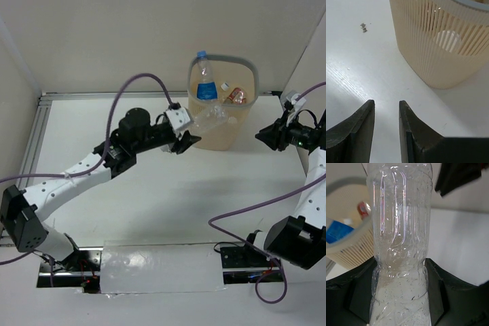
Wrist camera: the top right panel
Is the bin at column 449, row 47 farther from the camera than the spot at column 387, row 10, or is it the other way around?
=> The spot at column 387, row 10
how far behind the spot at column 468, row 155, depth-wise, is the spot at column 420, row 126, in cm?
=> 6.2 centimetres
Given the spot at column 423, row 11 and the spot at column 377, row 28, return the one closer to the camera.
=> The spot at column 423, row 11
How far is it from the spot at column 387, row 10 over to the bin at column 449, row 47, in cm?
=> 32.9 centimetres
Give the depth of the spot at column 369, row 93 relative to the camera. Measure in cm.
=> 45.6 centimetres
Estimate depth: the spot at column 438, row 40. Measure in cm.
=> 26.7 centimetres
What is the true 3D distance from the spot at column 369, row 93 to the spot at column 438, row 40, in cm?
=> 24.5 centimetres
